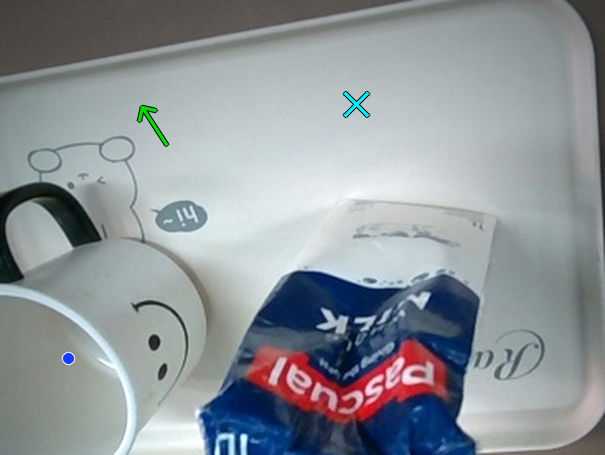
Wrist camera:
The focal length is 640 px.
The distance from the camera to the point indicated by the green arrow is 322 millimetres.
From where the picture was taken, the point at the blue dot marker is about 352 millimetres away.
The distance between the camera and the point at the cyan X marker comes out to 293 millimetres.
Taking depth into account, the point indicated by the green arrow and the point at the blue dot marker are 138 millimetres apart.
